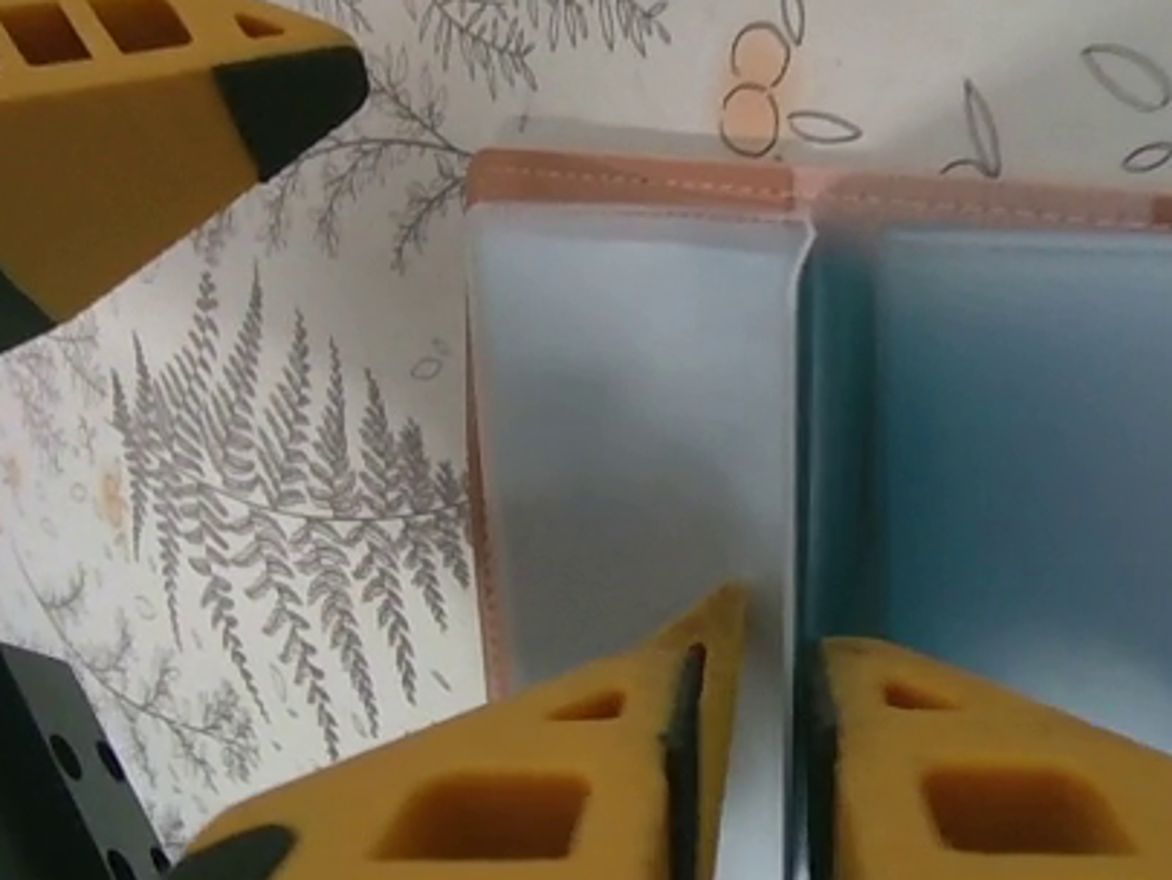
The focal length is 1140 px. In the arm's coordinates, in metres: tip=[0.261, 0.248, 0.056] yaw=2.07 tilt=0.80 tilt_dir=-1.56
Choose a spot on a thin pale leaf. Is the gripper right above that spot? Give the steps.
Thin pale leaf: at (794, 432)
Going straight down, the gripper lands at: (985, 575)
Gap right in the image ≈ -0.022 m
Gap up in the image ≈ 0.014 m
Image right, in the arm's axes = (cos(yaw), sin(yaw)) = (cos(2.07), sin(2.07)) = (-0.479, 0.878)
Image up, in the arm's axes = (-sin(yaw), cos(yaw)) = (-0.878, -0.479)
Move = gap right · image right + gap up · image up = -0.022 · (-0.479, 0.878) + 0.014 · (-0.878, -0.479) = (-0.002, -0.026) m
Goal = tip + move = (0.261, 0.248) + (-0.002, -0.026) = (0.259, 0.222) m
Length of the move = √((-0.002)² + (-0.026)²) = 0.026 m
Lined up (within 0.02 m)? 0.026 ≥ 0.02, so no
